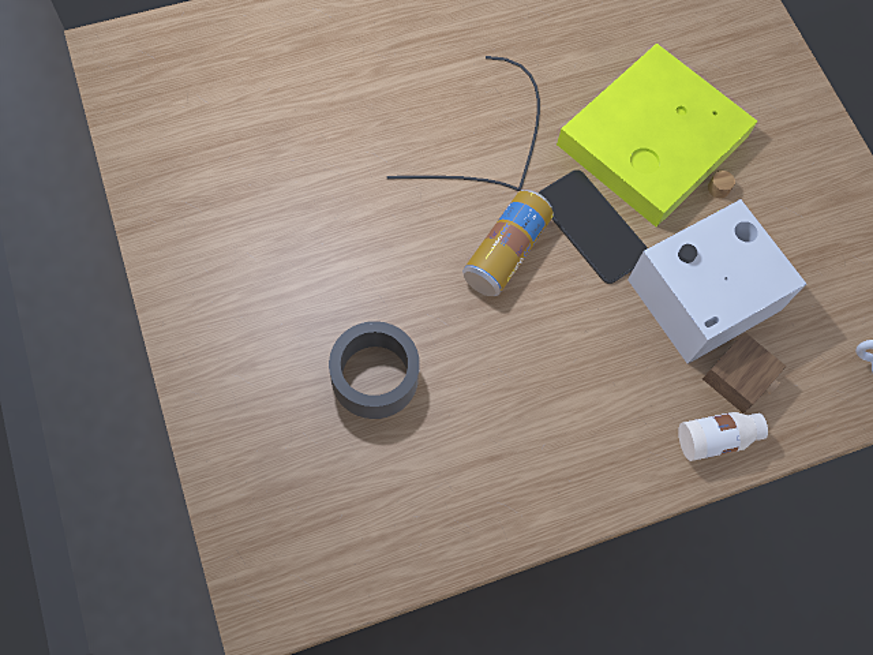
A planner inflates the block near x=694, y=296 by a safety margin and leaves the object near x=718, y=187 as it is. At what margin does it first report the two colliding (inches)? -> 1.8
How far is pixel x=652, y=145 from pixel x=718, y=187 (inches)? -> 3.9
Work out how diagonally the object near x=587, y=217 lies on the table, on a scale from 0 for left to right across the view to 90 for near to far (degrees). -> 55
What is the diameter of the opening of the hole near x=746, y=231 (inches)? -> 1.1
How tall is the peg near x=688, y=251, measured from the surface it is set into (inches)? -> 0.3
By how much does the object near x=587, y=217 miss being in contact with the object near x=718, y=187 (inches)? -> 4.8
